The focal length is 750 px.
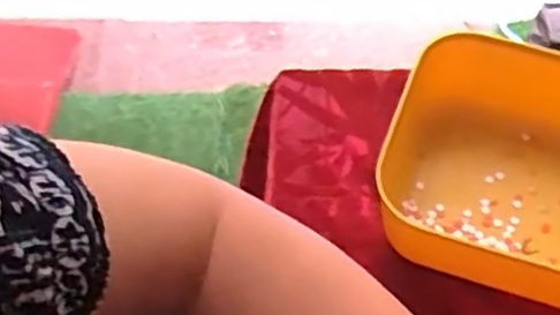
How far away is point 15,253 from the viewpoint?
262 millimetres

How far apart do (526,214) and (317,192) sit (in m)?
0.124

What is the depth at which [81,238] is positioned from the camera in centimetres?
29.2

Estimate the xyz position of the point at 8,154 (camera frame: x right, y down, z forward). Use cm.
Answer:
(-9.9, -0.1, 28.6)

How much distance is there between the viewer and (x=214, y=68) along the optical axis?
5.401 ft

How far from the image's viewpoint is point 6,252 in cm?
25.9

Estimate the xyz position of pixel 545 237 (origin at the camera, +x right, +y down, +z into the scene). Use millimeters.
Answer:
(155, 46, 421)

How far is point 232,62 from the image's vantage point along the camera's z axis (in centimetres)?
166.1

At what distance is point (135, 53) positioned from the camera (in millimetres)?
1666

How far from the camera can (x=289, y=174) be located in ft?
1.498

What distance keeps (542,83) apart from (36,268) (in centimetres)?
30.2

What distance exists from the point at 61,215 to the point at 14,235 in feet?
0.079

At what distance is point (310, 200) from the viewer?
44.1cm

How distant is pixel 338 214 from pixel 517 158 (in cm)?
11.7

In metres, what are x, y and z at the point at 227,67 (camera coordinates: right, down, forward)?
(-0.110, -0.193, 1.665)

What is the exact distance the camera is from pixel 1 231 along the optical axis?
26.0 centimetres

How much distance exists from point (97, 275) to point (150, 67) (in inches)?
55.05

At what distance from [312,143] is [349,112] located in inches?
1.42
